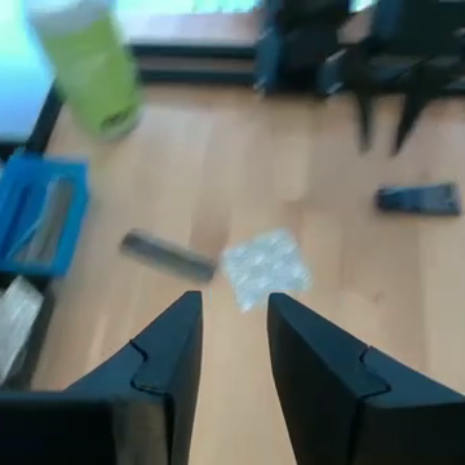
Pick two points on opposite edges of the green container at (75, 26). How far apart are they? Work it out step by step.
True span ≈ 9.5 cm
Edge pixels: (55, 75), (126, 46)
Span in the image = √((126 - 55)² + (75 - 46)²) = 77 px
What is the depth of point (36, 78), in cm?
192.6
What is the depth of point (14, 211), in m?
0.564
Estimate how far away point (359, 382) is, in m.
0.062
